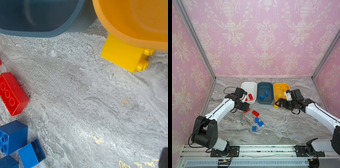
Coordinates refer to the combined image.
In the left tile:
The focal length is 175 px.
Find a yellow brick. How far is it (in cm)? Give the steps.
Pixel: (124, 56)
Endpoints: (103, 46), (148, 63)
Size in pixels = √((148 − 103)² + (63 − 46)²) = 48 px
True size ≈ 4.7 cm
Distance = focal length × true size ÷ size in pixels = 175 × 4.7 ÷ 48 = 17.1 cm
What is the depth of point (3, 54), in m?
0.333
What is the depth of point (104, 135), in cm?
21.9
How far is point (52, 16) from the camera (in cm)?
25.6
